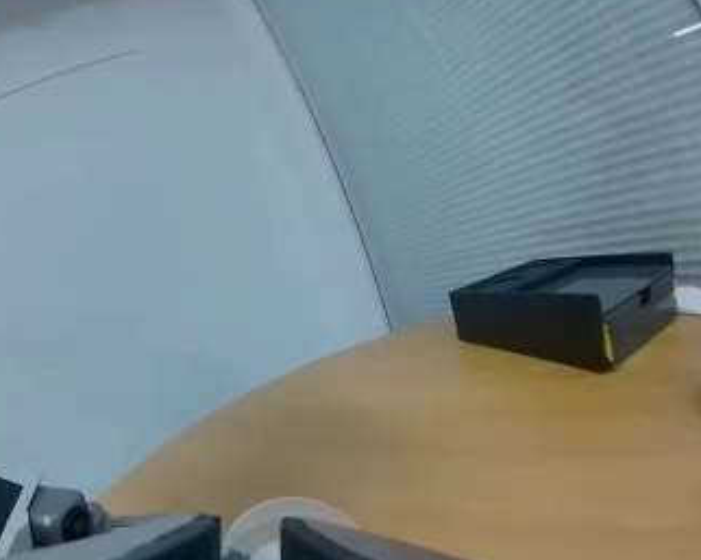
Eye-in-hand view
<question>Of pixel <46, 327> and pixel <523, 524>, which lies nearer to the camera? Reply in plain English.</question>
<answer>It's pixel <523, 524>.</answer>
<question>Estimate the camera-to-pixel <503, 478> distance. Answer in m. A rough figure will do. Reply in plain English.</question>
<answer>Close to 0.21 m.</answer>
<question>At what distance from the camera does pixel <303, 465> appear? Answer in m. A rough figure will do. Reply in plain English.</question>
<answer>Pixel <303, 465> sits about 0.30 m away.</answer>
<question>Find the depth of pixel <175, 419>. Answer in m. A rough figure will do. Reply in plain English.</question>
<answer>1.00 m or so.</answer>
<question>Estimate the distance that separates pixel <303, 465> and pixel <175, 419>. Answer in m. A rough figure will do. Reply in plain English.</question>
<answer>I'd say 0.96 m.</answer>
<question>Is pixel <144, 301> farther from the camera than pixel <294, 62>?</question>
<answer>nope</answer>
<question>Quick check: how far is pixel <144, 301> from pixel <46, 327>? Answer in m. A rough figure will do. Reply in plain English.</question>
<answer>It comes to 0.39 m.</answer>
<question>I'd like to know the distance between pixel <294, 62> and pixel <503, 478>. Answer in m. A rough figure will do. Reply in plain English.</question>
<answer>Looks like 1.41 m.</answer>
